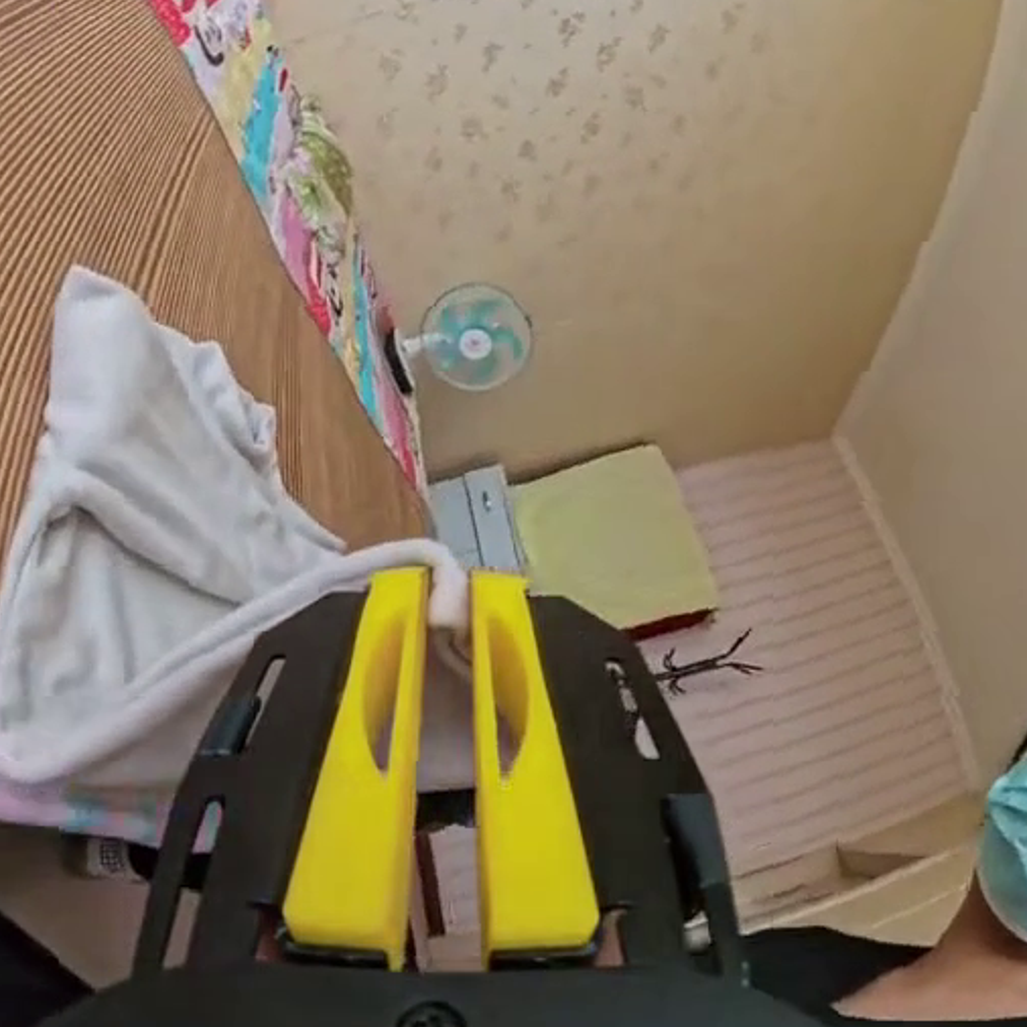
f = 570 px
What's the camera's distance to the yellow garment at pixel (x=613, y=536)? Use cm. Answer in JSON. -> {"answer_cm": 359.4}
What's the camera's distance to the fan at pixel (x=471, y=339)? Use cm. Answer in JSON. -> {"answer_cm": 231.5}
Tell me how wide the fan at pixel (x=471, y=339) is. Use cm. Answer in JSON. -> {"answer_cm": 46.7}
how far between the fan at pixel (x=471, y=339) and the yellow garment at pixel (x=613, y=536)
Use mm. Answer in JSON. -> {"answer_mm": 1750}
